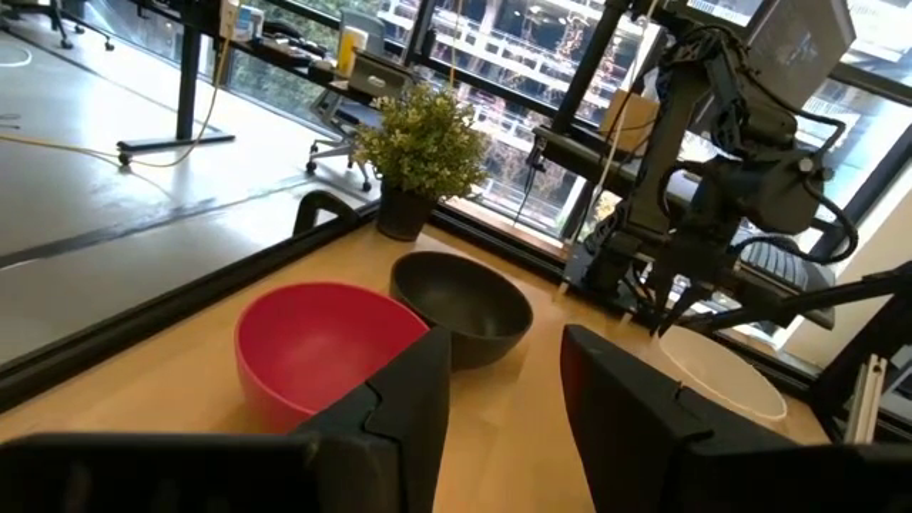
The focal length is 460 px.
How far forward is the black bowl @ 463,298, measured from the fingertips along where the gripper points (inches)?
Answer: 15.7 in.
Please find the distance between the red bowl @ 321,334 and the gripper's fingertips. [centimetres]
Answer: 31.6 cm.
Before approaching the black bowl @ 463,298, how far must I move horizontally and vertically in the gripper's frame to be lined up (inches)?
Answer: 0.3 in left / 6.7 in down.
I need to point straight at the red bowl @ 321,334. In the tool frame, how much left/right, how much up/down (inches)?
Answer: 5.1 in left / 5.4 in down.
